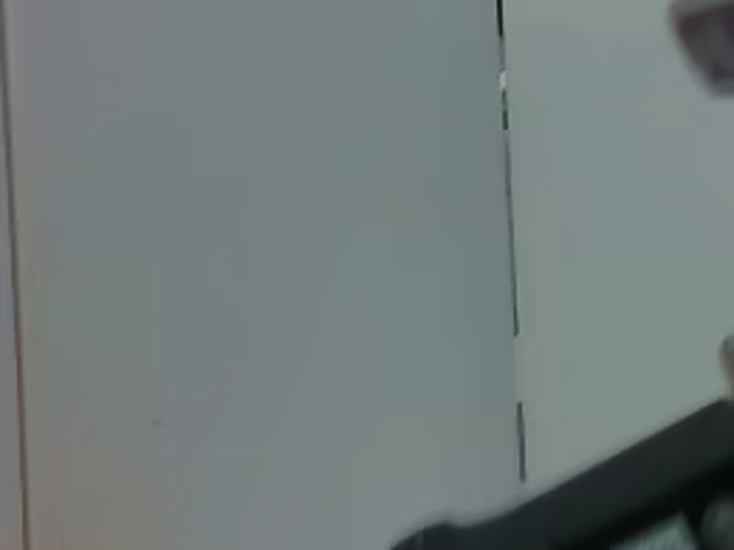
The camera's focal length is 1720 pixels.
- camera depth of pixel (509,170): 37.6 inches.
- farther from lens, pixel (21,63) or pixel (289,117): Pixel (289,117).
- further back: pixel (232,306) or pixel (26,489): Pixel (232,306).
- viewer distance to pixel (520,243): 37.5 inches.
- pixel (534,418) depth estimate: 37.2 inches.
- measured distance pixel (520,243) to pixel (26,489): 16.2 inches.
